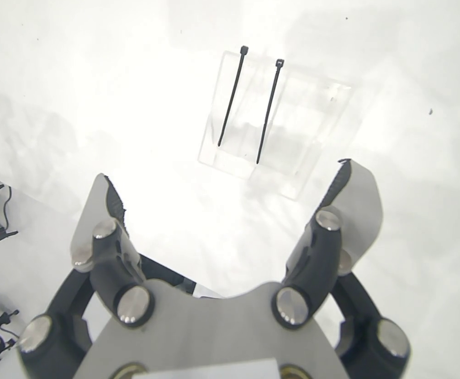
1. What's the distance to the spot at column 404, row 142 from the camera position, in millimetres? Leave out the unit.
166
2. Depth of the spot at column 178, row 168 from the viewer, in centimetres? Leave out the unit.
24.0
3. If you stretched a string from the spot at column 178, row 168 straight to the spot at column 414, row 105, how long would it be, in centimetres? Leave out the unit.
21.9
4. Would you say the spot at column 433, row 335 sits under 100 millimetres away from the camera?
No
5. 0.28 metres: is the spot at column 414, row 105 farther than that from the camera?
No
